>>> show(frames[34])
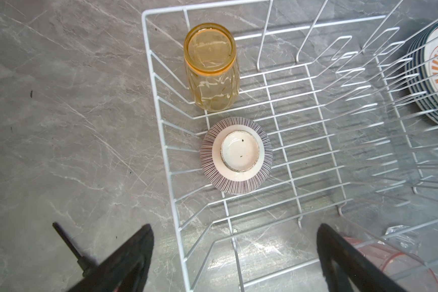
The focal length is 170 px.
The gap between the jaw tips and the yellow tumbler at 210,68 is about 16.3 centimetres.
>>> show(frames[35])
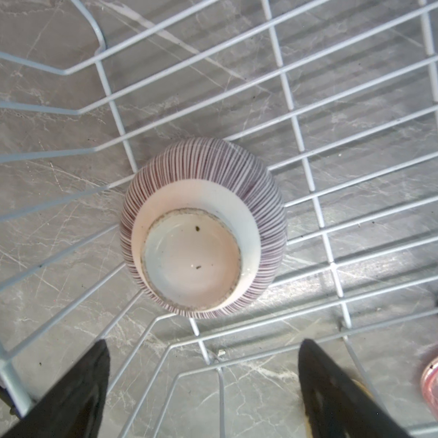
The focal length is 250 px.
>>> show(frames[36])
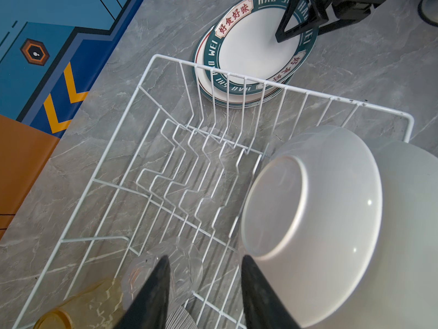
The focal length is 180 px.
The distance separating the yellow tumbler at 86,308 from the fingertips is 25.6 centimetres.
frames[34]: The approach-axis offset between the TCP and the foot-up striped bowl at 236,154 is 12.2 centimetres.
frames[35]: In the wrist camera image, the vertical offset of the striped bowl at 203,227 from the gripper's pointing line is 3.1 centimetres up.
